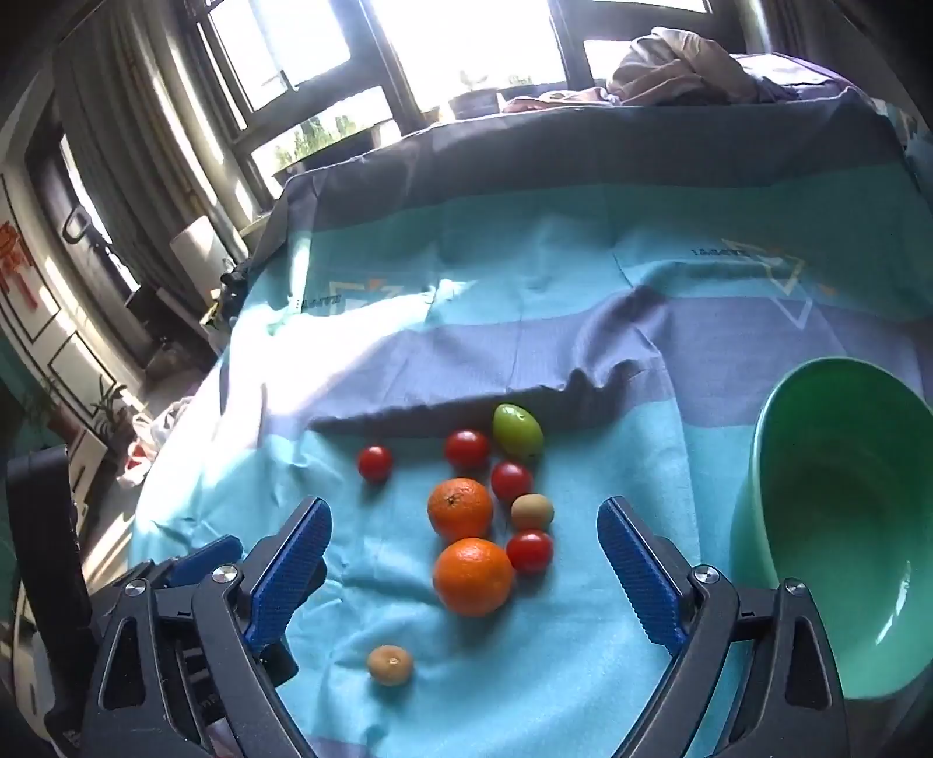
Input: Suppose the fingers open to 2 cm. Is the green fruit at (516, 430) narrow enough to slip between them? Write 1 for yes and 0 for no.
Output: 0
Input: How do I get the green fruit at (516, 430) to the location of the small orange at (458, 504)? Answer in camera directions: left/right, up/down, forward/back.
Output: left: 4.0 cm; down: 4.3 cm; back: 3.1 cm
